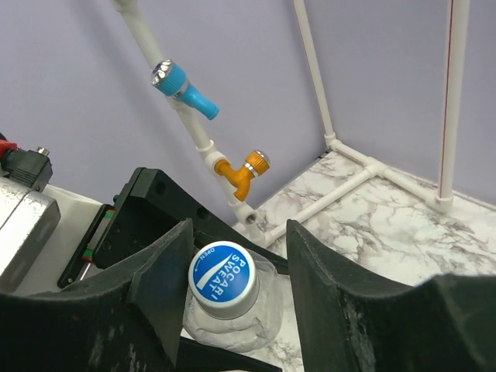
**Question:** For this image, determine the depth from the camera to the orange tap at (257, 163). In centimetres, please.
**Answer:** Roughly 48.4 cm from the viewpoint.

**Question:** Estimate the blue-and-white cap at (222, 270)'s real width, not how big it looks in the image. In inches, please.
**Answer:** Something like 1.1 in.

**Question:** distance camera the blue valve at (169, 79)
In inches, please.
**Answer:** Approximately 13.9 in.

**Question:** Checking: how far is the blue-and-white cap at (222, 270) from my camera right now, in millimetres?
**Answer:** Around 128 mm.

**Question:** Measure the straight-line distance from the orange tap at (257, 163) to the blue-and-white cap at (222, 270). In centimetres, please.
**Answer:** ~36.4 cm

